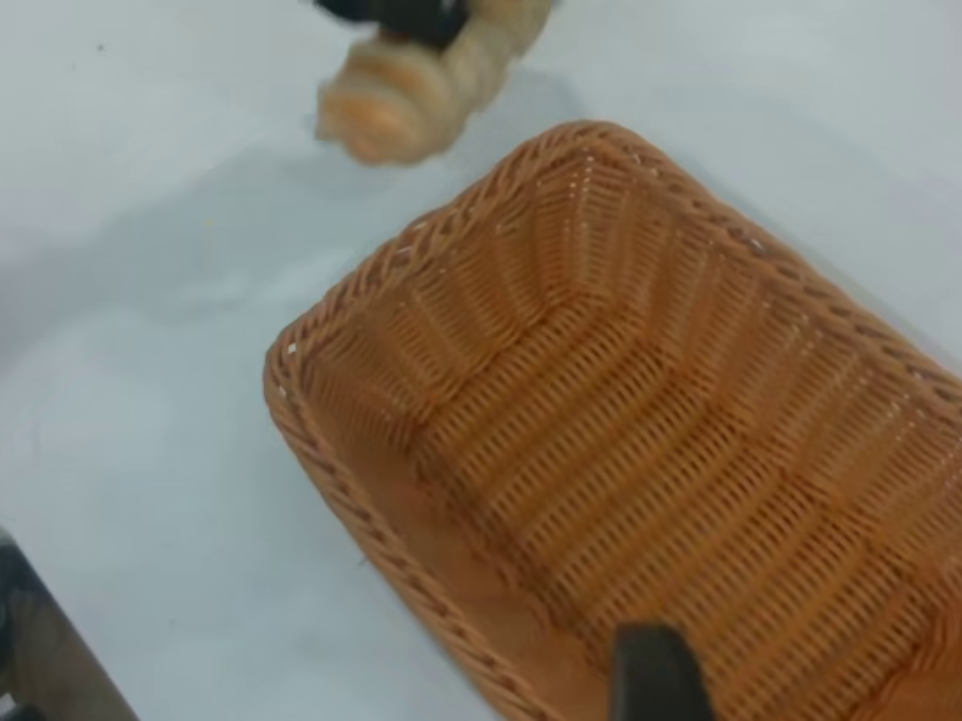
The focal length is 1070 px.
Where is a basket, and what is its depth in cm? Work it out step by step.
Position in the image: (284, 377)
Edges: (484, 695), (882, 322)
Size in pixels = √((882 − 484)² + (695 − 322)²) = 545 px
Physical size ≈ 20.9 cm
Depth = focal length × physical size ÷ size in pixels = 1070 × 20.9 ÷ 545 = 41.0 cm
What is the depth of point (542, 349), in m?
0.507
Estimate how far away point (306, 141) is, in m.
0.592
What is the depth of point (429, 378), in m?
0.495
